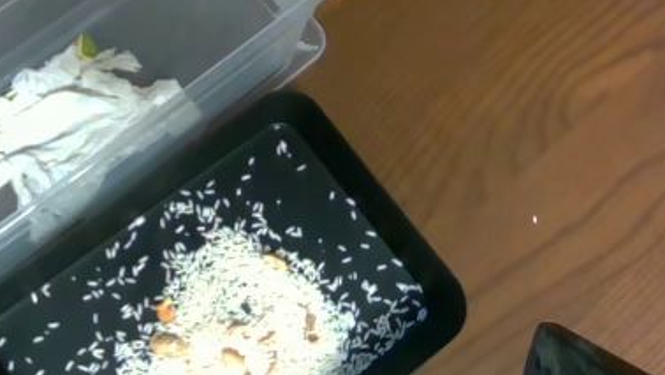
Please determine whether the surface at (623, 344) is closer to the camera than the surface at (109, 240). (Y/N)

N.

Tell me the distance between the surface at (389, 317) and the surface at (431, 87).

17.1 cm.

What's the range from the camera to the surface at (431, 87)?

44.0 cm.

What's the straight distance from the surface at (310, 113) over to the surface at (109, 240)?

16.3 cm.

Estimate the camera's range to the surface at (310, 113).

40.3 cm.

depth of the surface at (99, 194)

35.4 cm.

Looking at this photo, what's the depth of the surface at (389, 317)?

39.7 cm.

